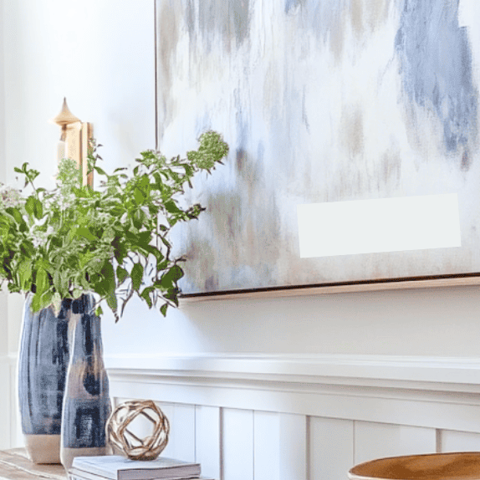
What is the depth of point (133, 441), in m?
1.884
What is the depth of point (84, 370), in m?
2.039
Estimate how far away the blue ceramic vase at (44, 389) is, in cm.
219.9
